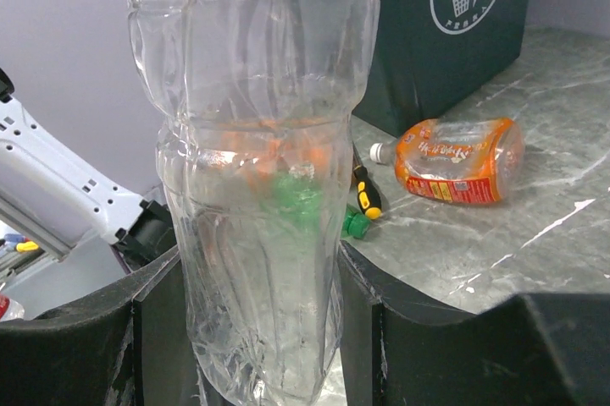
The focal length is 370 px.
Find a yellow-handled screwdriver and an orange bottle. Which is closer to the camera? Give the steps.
Yellow-handled screwdriver: pixel (366, 194), depth ≈ 50.7 cm
Orange bottle: pixel (458, 161), depth ≈ 45.8 cm
Depths: 45.8 < 50.7
Closer: orange bottle
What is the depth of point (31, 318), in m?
0.661
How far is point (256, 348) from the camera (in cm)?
12.1
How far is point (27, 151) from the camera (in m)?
0.398
